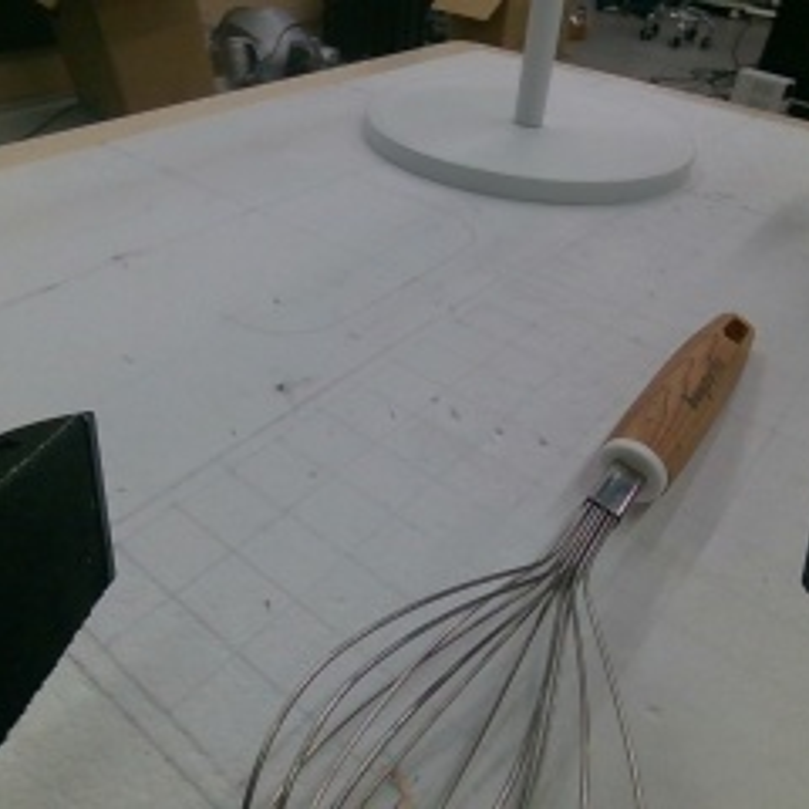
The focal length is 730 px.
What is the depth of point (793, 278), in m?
0.34
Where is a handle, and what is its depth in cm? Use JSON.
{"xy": [655, 439], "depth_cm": 20.4}
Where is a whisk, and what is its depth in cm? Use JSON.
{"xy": [426, 712], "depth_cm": 16.2}
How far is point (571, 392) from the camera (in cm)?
26.0
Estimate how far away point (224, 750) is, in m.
0.15
